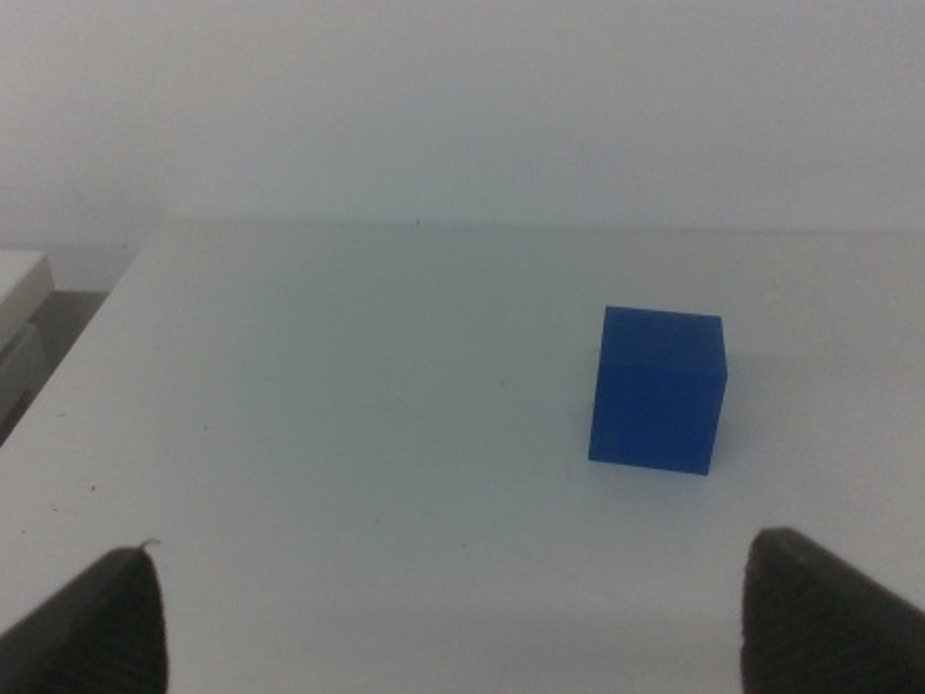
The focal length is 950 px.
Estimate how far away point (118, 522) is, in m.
0.380
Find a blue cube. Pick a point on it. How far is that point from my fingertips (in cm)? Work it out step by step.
Where the fingertips would meet: pixel (453, 612), depth ≈ 11.9 cm
Blue cube: pixel (659, 385), depth ≈ 38.2 cm
Ahead = object depth − fingertip depth = 38.2 − 11.9 = 26.3 cm
Right of the fingertips ≈ 9.1 cm
Down from the fingertips ≈ -2.2 cm
Distance = √(ahead² + right² + down²) = √(26.3² + 9.1² + (-2.2)²) = 27.9 cm
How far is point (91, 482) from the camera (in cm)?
40.1
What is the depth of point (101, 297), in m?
0.632
